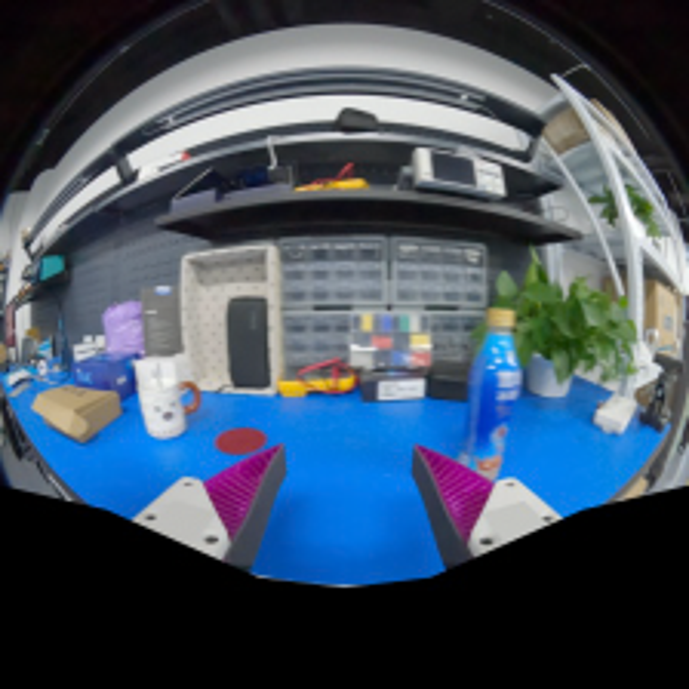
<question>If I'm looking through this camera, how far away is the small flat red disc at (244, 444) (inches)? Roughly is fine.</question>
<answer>Estimated at 12in.</answer>
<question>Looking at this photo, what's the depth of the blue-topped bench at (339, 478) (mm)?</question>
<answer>Approximately 250mm.</answer>
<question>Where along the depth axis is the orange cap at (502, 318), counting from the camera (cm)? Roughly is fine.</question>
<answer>19cm.</answer>
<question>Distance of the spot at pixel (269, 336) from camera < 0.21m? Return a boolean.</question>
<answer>False</answer>
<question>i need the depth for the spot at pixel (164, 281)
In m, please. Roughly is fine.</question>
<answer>It's roughly 0.76m from the lens.</answer>
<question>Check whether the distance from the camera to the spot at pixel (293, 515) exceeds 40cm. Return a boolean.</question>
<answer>False</answer>
